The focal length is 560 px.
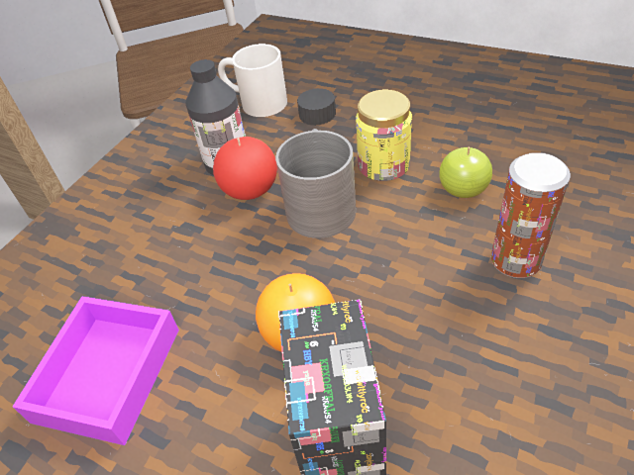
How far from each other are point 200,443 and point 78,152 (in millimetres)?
2046

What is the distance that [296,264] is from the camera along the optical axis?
2.129 ft

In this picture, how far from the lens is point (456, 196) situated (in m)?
0.685

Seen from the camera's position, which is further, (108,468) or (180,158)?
(180,158)

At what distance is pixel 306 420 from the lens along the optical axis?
354 millimetres

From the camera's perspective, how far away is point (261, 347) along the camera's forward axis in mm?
577

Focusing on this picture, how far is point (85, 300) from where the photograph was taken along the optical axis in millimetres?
594

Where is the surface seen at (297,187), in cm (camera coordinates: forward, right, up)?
(62.0, -2.2, 5.5)

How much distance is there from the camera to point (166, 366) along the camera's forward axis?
57.1cm

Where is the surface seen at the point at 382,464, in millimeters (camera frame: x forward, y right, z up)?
(402, 47, -162)

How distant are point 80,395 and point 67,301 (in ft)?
0.435

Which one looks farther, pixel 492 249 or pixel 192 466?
pixel 492 249

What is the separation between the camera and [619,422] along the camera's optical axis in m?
0.495

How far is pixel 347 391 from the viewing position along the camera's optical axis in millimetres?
365

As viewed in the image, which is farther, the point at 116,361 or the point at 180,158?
the point at 180,158

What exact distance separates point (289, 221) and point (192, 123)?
0.601ft

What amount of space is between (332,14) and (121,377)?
0.750 meters
